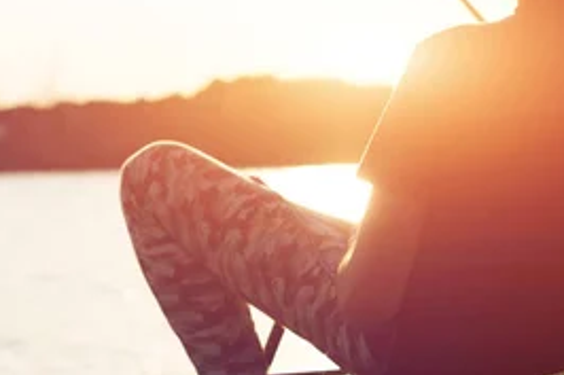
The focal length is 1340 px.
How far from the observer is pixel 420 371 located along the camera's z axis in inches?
95.2

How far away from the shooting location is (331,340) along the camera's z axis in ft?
8.35

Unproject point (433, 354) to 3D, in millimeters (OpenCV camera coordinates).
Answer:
(267, 296, 2390)

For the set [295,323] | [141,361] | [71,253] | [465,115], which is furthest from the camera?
[71,253]

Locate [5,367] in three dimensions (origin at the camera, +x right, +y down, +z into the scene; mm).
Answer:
(-1376, 897, 6646)

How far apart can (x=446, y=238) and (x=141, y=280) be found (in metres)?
9.40

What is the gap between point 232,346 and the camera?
2845 millimetres

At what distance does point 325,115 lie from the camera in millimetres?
16543

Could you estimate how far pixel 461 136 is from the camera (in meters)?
2.15

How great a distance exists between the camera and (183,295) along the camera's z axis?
2.81 meters

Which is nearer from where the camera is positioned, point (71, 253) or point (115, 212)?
point (71, 253)

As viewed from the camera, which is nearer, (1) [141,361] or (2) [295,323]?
(2) [295,323]

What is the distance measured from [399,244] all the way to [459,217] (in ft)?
0.36

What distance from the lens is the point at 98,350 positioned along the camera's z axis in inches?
284

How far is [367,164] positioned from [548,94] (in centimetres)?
31

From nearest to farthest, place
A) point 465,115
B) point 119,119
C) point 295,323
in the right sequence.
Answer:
point 465,115 < point 295,323 < point 119,119

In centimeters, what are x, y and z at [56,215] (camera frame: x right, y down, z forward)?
(-383, 47, 2265)

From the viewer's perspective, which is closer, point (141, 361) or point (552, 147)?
point (552, 147)

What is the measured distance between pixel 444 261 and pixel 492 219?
11cm

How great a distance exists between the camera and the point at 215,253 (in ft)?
8.89

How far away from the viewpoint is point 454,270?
2272 millimetres

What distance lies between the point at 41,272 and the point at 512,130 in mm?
10636

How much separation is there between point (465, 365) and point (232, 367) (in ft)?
2.00
